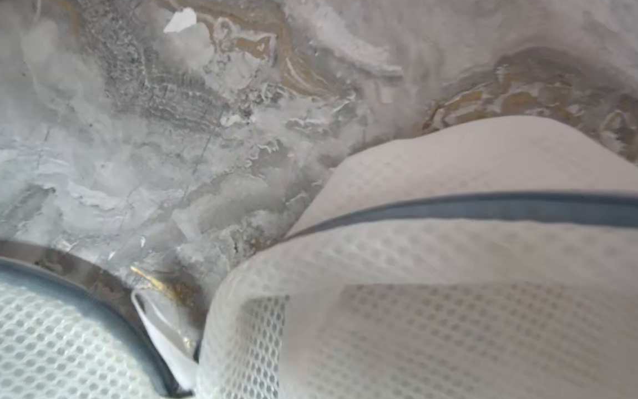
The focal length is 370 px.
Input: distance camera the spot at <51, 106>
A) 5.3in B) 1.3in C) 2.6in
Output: A
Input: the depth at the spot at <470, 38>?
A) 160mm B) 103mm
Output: A
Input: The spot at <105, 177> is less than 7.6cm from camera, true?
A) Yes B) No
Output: B
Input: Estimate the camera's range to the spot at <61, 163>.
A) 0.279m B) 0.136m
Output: B
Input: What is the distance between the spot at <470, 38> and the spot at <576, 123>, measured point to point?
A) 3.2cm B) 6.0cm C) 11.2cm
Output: B
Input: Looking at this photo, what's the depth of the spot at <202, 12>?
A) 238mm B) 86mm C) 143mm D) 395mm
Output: C
